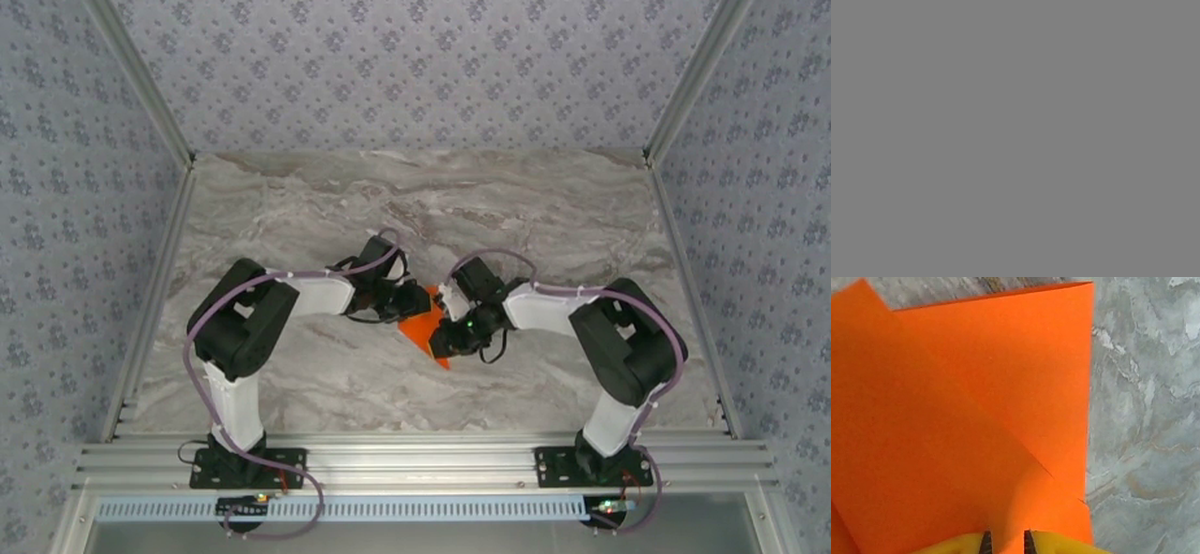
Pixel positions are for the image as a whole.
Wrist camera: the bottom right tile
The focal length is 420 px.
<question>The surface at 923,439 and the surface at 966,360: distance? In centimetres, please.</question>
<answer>1.6 centimeters</answer>
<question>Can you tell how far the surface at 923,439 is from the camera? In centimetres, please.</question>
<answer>7.5 centimeters</answer>
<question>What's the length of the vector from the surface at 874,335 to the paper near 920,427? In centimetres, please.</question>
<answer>1.8 centimeters</answer>
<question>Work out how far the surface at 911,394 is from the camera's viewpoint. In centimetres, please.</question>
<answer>7.1 centimeters</answer>
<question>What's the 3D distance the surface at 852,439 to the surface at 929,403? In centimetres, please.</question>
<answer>1.4 centimeters</answer>
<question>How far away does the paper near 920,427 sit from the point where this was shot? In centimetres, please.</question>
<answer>7.3 centimeters</answer>
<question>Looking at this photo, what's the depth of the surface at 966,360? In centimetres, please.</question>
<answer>7.7 centimeters</answer>
